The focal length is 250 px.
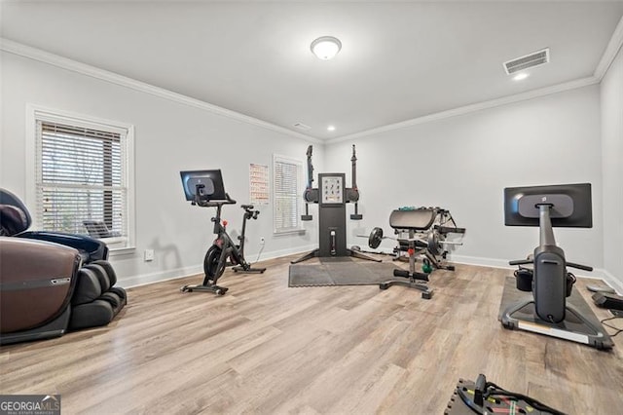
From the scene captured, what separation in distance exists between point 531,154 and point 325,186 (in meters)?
3.18

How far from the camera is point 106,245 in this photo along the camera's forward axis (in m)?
2.61

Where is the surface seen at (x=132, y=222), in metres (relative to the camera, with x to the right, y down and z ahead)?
(-2.22, 0.19, 3.05)

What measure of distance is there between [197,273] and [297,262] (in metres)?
1.57

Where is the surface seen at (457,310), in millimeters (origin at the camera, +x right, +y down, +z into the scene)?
(1332, 940, 2246)

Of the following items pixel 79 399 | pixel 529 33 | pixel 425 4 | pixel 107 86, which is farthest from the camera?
pixel 107 86

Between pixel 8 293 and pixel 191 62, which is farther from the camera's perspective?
pixel 191 62

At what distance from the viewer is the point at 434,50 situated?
8.34ft

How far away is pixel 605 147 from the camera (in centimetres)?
295

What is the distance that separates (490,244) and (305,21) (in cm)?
404

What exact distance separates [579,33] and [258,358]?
3.96 m

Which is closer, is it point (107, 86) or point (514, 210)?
point (514, 210)

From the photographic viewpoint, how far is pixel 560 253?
66.1 inches

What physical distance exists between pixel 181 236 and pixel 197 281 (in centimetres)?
70

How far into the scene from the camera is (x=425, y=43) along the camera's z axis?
2.43 m

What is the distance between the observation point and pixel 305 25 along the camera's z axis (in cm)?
219

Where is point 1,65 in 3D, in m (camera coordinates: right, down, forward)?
(-2.91, -1.33, 2.30)

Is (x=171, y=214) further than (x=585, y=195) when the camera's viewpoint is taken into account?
Yes

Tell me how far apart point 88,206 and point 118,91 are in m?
1.43

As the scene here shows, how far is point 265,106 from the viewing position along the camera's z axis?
397cm

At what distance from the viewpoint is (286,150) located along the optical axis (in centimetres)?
513

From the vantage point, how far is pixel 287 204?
205 inches

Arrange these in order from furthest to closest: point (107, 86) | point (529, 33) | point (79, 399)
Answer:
point (107, 86) → point (529, 33) → point (79, 399)
